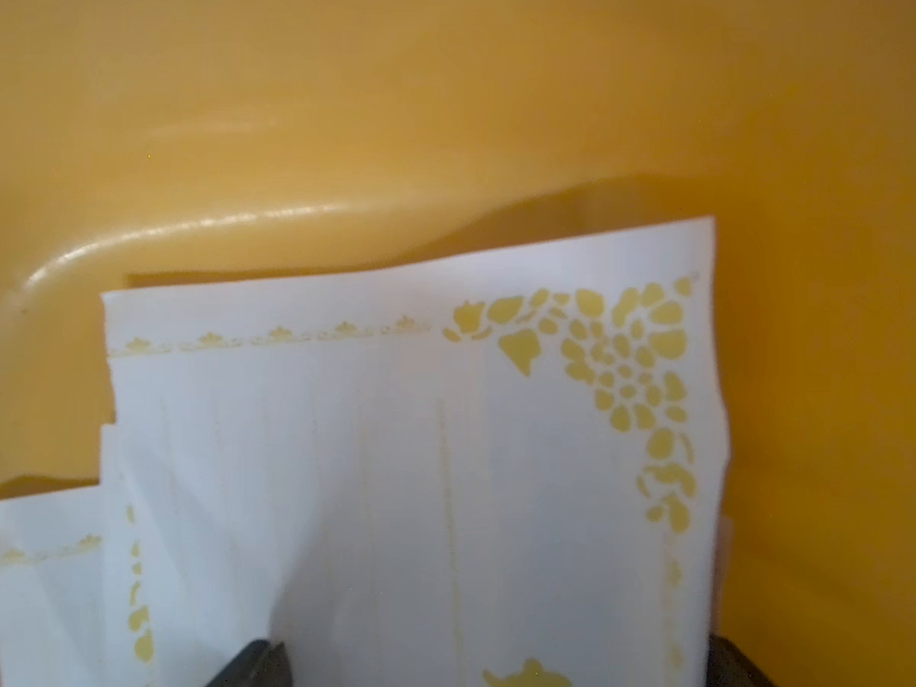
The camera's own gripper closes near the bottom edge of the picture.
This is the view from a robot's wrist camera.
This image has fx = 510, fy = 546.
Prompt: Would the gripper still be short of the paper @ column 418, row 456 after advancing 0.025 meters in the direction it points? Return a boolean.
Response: false

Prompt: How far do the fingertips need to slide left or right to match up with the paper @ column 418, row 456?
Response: Around 1.4 centimeters left.

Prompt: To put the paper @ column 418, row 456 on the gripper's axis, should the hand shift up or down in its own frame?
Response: The gripper should go up.

